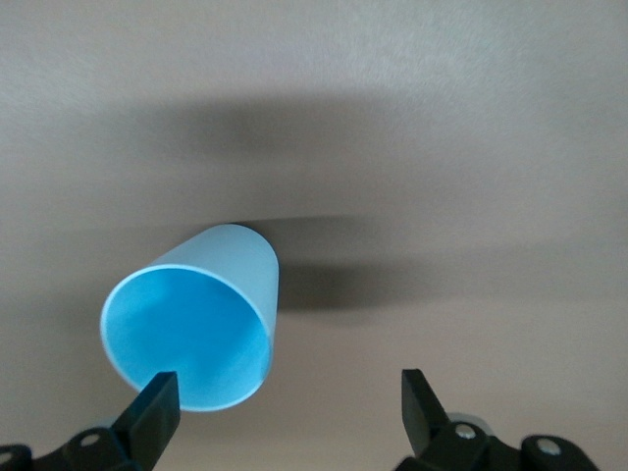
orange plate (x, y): orange plate not visible
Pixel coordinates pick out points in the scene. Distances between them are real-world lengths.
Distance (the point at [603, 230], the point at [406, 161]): 11.9 cm
